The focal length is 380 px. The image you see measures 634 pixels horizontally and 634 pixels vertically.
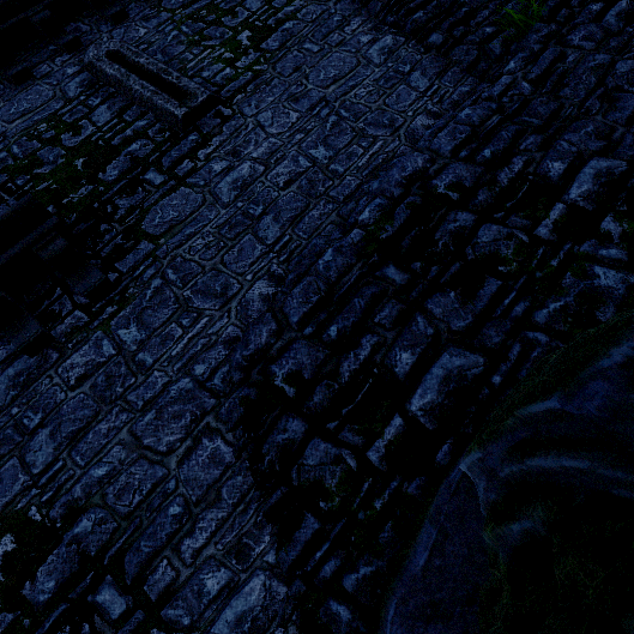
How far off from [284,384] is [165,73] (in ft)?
18.1

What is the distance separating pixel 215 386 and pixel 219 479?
3.16 ft

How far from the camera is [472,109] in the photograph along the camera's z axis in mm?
5283

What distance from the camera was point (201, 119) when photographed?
19.9 ft

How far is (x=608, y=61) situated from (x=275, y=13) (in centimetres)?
540

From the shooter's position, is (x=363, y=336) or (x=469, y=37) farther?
(x=469, y=37)

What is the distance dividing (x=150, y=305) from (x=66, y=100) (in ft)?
14.0

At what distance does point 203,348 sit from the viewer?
437cm

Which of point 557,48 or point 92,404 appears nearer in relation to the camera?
point 92,404

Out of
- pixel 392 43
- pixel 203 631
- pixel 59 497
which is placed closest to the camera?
pixel 203 631

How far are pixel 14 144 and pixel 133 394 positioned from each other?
15.3 feet

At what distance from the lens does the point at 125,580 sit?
339 cm

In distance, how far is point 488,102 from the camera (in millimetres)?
5412

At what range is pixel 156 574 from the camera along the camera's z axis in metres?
3.39

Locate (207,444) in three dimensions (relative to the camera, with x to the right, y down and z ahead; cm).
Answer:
(-110, 130, 388)

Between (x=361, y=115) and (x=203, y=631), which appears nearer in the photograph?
(x=203, y=631)

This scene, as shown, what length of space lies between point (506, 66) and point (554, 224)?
323 centimetres

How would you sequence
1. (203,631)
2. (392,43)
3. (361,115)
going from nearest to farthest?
(203,631), (361,115), (392,43)

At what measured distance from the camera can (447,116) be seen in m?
5.54

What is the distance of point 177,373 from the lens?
425 cm

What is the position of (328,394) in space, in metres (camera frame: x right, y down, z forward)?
(0.12, 0.78, 3.75)

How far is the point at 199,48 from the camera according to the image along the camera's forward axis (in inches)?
271

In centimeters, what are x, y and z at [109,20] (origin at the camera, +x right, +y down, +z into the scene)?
(-367, -524, 735)
